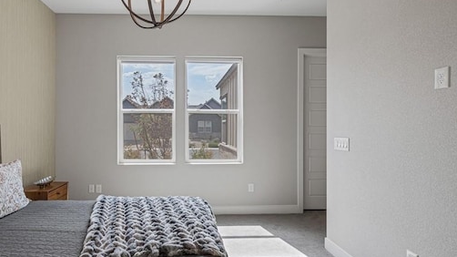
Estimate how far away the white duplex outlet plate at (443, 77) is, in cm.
179.1
